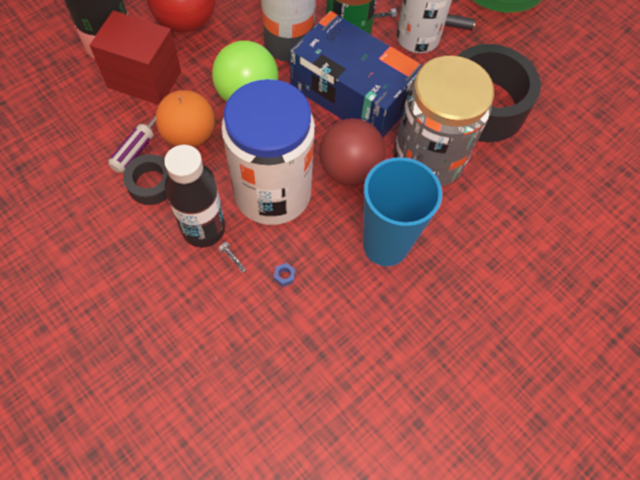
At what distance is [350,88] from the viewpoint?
0.641 metres

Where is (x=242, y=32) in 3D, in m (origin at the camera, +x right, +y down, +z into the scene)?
(-0.094, -0.252, 0.747)

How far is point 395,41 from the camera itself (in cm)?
75.0

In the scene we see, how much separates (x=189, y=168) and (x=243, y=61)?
7.08 inches

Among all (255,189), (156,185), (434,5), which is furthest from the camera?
(434,5)

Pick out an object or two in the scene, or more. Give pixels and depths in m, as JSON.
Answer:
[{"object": "screwdriver", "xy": [132, 146], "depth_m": 0.648}]

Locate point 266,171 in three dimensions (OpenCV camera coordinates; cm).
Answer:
(-4.7, -6.0, 53.7)

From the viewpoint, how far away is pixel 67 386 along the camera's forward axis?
560mm

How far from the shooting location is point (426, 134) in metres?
0.582

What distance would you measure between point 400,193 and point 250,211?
0.150 metres

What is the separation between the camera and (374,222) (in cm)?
53.7

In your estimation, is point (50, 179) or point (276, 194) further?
point (50, 179)

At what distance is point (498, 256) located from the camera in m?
0.632

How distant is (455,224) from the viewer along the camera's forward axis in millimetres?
646

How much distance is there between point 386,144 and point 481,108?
14.7 centimetres

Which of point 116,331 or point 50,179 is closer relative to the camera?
point 116,331

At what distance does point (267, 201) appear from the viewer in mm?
586

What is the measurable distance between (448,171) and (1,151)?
477 millimetres
